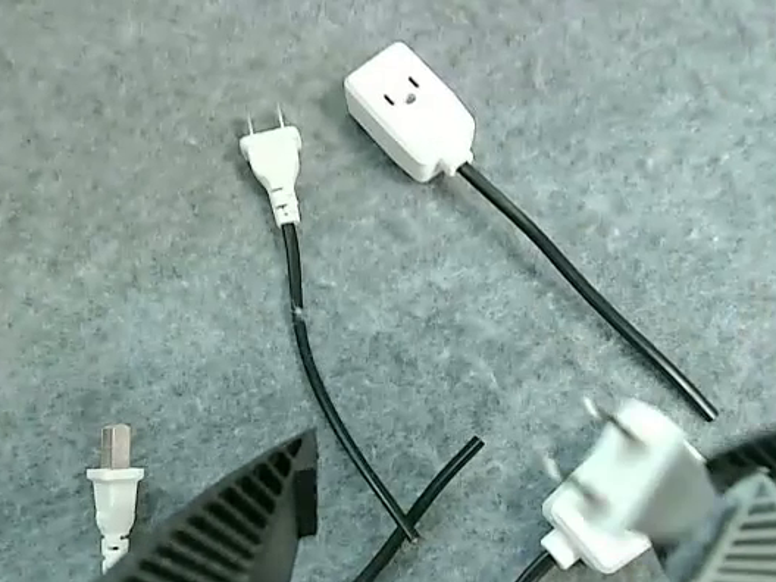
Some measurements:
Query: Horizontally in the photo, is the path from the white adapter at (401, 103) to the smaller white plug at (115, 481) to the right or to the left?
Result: left
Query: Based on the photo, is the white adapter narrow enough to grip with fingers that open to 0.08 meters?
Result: Yes
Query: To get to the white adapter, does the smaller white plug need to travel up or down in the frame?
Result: up
